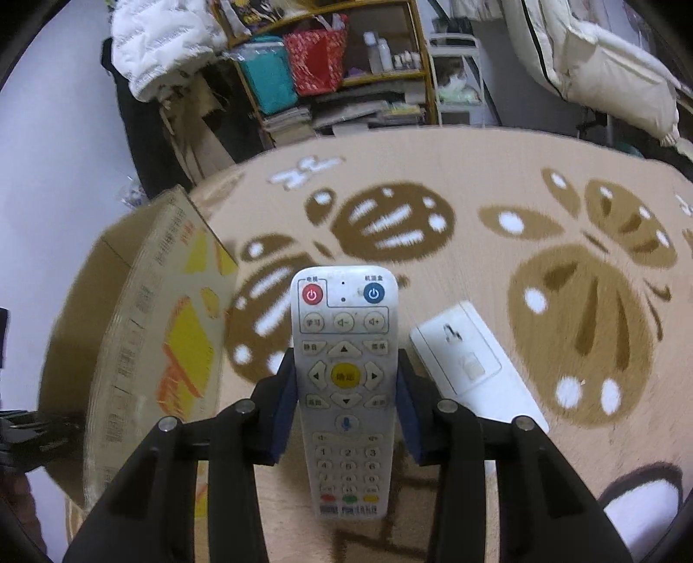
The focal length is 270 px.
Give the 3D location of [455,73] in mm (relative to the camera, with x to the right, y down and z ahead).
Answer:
(427, -838, 730)

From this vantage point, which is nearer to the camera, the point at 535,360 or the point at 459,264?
the point at 535,360

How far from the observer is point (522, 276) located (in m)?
0.183

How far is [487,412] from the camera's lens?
129 mm

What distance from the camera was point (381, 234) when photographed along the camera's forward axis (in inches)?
9.52

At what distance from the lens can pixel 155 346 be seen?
5.19 inches

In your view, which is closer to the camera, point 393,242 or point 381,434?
point 381,434

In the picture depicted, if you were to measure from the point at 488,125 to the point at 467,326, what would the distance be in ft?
4.460

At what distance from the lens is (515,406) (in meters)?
0.126

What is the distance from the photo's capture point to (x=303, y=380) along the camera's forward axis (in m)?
0.108

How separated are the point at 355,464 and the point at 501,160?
0.362 meters

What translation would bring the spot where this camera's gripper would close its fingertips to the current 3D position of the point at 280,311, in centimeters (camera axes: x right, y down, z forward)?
(-5.7, -1.6, 8.9)

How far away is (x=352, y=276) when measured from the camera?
10.7cm

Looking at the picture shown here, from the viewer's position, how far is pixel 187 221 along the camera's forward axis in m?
0.184

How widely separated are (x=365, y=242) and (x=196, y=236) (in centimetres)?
15.0

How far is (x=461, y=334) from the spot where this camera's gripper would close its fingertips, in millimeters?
80

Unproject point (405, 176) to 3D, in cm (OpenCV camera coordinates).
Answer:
(6.9, -13.0, 28.7)

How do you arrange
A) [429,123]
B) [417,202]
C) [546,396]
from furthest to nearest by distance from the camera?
[429,123], [417,202], [546,396]

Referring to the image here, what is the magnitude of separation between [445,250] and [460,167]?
0.141 metres

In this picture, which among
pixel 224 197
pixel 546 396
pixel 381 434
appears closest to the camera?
pixel 381 434

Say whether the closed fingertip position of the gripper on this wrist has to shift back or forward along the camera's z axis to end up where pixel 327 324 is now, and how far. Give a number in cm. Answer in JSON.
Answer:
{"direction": "back", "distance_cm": 2.2}

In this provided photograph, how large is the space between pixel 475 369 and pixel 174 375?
0.194 metres

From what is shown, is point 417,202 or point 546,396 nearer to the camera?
point 546,396

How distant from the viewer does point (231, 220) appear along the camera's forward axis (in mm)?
323

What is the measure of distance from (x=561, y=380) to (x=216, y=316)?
27.3 centimetres

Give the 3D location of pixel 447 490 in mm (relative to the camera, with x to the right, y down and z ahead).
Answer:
(22, 45, 44)

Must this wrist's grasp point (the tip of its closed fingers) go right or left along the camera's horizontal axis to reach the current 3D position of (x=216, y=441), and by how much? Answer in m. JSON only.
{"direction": "left", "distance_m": 0.036}
